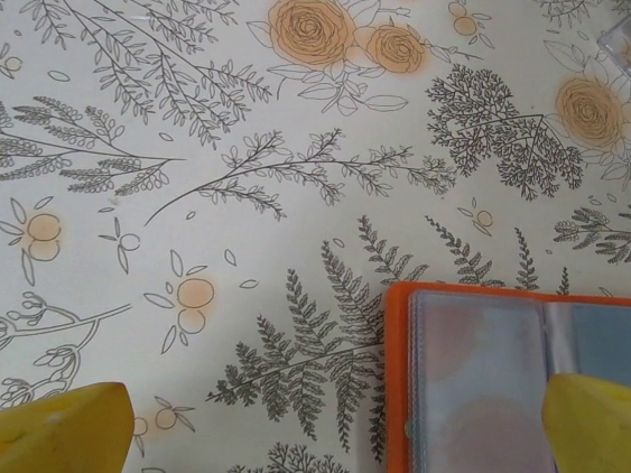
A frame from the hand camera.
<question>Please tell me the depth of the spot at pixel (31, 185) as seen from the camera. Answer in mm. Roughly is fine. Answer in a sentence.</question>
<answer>Along the camera's viewing axis, the spot at pixel (31, 185) is 160mm out.</answer>
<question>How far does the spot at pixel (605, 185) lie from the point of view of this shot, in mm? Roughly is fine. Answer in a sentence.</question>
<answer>In this image, the depth of the spot at pixel (605, 185) is roughly 209mm.</answer>
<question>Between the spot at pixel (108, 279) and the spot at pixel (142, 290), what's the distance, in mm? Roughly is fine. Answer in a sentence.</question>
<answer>The estimated distance from the spot at pixel (142, 290) to the spot at pixel (108, 279) is 13mm.</answer>
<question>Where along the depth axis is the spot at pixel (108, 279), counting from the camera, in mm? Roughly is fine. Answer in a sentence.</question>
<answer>Along the camera's viewing axis, the spot at pixel (108, 279) is 157mm out.</answer>
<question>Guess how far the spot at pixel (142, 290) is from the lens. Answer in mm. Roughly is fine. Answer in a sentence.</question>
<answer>In this image, the depth of the spot at pixel (142, 290) is roughly 158mm.</answer>
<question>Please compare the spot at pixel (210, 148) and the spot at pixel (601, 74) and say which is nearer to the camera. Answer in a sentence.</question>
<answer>Out of the spot at pixel (210, 148) and the spot at pixel (601, 74), closest to the camera is the spot at pixel (210, 148).</answer>
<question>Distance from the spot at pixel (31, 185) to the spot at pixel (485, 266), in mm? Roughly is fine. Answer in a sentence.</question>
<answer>A string stretched from the spot at pixel (485, 266) to the spot at pixel (31, 185) would measure 181mm.</answer>
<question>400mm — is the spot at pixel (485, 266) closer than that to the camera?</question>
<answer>yes</answer>
